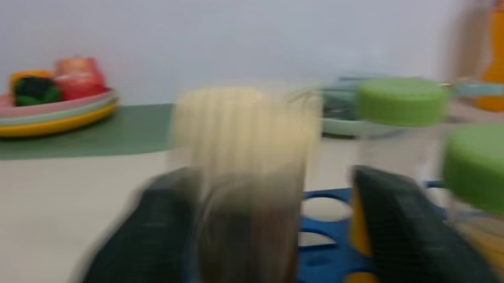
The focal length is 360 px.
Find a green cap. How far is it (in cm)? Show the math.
Pixel: (400, 101)
Endpoints: (358, 99), (445, 103)
Span in the image = √((445 − 358)² + (103 − 99)²) = 87 px
True span ≈ 3.1 cm
Distance from the camera = focal length × true span ÷ span in the image = 360 × 3.1 ÷ 87 = 12.8 cm
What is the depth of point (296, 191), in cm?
10.6
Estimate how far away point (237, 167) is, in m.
0.10
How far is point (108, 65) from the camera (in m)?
0.59
